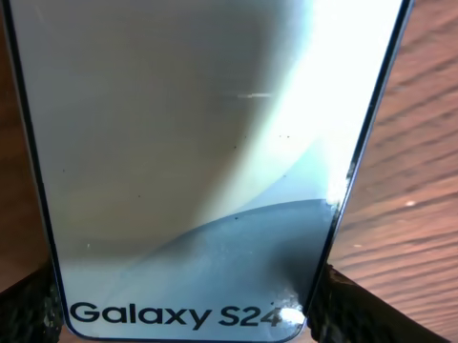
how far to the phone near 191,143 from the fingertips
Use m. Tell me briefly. 0.050 meters in a straight line.
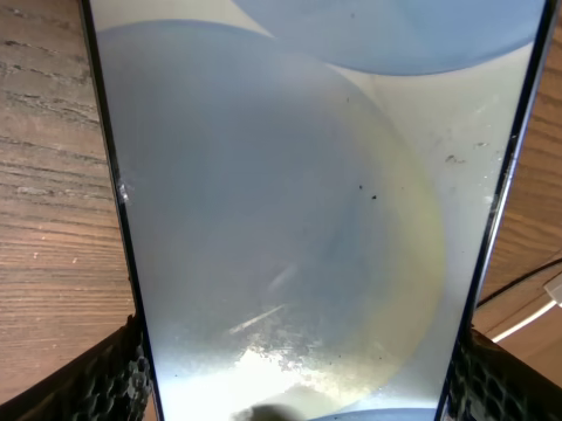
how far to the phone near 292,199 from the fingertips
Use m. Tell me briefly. 0.041 meters in a straight line.
